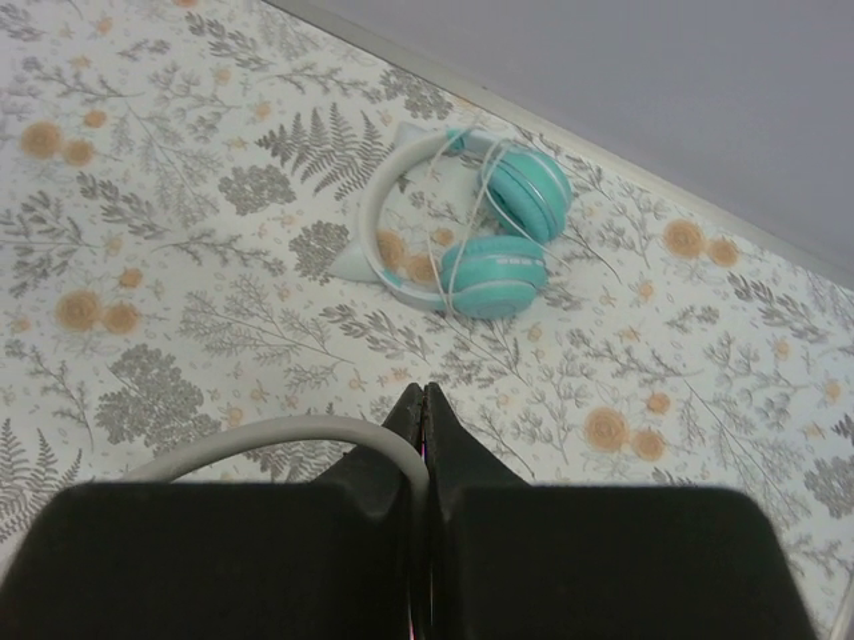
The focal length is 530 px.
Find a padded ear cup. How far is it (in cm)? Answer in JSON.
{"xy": [526, 172], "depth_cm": 43.3}
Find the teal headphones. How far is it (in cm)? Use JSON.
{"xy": [499, 274], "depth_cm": 41.8}
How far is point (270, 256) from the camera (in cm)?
49.6
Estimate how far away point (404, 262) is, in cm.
49.9
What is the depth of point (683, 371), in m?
0.485
